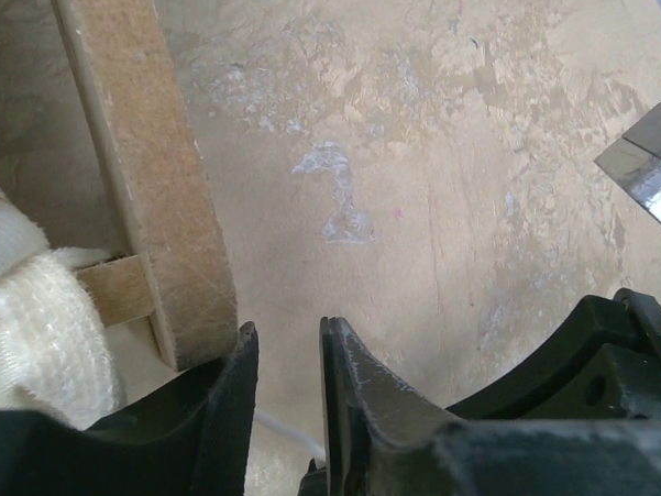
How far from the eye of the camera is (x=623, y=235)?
1.090 ft

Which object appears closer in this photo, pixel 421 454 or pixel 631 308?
pixel 421 454

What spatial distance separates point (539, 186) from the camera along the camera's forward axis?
12.14 inches

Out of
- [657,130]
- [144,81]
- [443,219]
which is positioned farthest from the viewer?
[443,219]

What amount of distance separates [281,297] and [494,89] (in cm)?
19.6

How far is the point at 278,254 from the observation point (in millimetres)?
235

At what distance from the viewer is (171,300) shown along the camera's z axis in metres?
0.084

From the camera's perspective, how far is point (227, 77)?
9.29 inches

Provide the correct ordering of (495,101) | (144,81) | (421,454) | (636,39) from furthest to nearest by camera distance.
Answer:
(636,39)
(495,101)
(144,81)
(421,454)

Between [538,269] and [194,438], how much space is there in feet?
0.899

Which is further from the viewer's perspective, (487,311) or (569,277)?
(569,277)

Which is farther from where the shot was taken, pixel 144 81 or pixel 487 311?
pixel 487 311

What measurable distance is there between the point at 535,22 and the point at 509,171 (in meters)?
0.117

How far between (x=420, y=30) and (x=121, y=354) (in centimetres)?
24.7

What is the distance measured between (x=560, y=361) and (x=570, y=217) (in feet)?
0.671

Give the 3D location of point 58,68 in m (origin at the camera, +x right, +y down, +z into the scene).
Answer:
(-0.120, -0.079, 0.204)

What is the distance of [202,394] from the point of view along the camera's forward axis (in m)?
0.086

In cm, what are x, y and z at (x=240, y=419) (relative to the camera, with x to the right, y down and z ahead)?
(-2.1, 4.0, 11.0)

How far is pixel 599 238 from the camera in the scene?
32.3 cm

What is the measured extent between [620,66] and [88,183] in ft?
1.239

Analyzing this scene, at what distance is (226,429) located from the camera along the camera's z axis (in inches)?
3.66

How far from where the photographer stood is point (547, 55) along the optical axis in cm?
33.0

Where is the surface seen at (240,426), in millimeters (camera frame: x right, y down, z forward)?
(-21, 42, 110)
